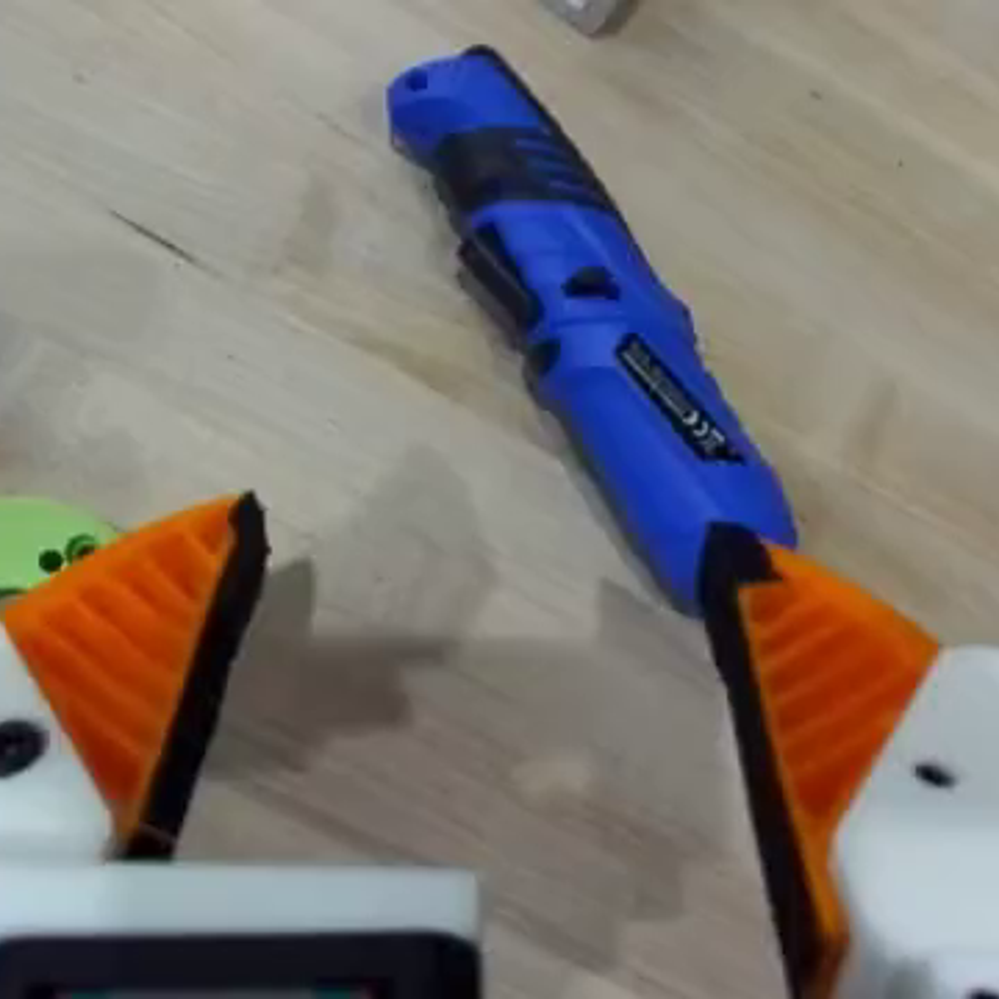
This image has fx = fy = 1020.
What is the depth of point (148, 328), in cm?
31.4
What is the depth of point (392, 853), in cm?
30.0
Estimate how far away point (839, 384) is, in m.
0.361
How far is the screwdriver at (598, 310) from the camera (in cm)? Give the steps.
Physical span ≈ 4.7 cm
Edge pixels: (524, 358), (655, 274)
Apparent span = sqrt((655 - 524)^2 + (358 - 274)^2) = 156 px
Depth = focal length * physical span / apparent span = 1020 * 4.7 / 156 = 30.7 cm
